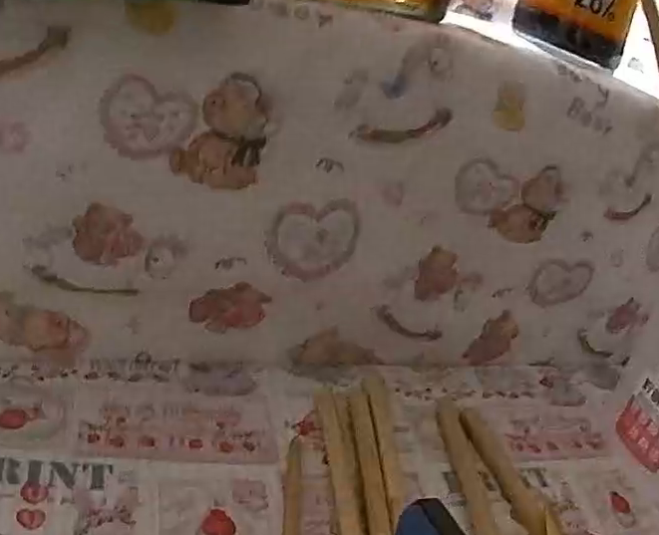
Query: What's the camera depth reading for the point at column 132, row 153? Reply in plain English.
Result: 18 cm, roughly.
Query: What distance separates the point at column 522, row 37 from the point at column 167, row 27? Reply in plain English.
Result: About 18 cm apart.
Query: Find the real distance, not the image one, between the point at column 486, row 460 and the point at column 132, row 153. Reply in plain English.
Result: Approximately 18 cm.
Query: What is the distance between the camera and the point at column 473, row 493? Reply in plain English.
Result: Estimated at 21 cm.
